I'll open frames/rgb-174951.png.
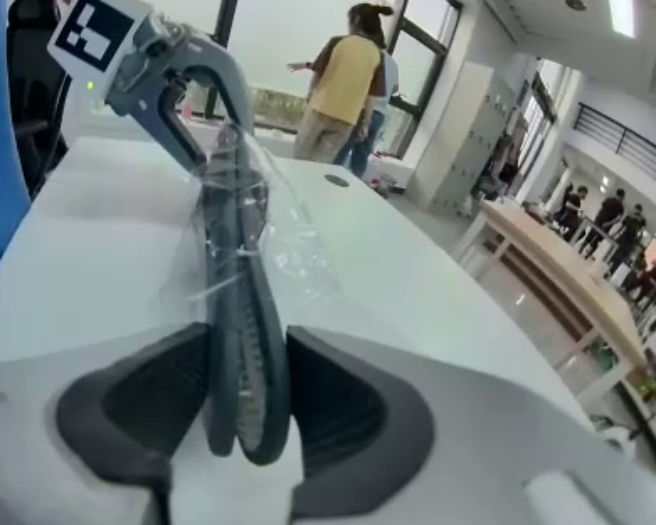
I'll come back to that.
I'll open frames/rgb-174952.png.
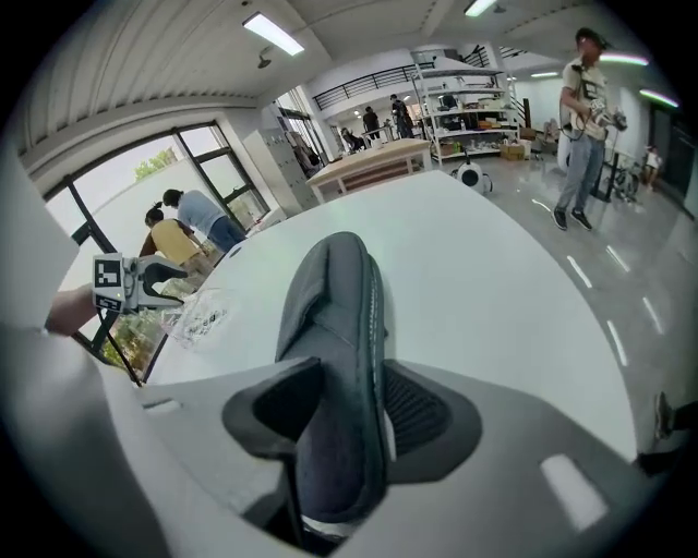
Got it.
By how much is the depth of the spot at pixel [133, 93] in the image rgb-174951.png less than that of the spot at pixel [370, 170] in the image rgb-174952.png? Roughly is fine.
2.89 meters.
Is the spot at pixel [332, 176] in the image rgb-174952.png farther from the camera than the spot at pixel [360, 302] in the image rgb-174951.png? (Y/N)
Y.
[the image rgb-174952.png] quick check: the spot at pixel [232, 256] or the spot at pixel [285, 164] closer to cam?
The spot at pixel [232, 256].
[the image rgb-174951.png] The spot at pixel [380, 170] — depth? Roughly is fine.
Around 2.98 meters.
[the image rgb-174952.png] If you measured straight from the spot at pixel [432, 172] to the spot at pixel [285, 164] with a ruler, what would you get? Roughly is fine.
Around 3.38 meters.
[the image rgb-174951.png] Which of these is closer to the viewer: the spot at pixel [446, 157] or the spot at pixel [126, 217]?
The spot at pixel [126, 217].
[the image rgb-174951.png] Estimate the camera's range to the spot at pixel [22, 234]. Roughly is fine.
Around 0.12 meters.
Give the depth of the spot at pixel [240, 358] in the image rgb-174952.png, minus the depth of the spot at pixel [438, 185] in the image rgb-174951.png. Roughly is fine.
-2.86 meters.
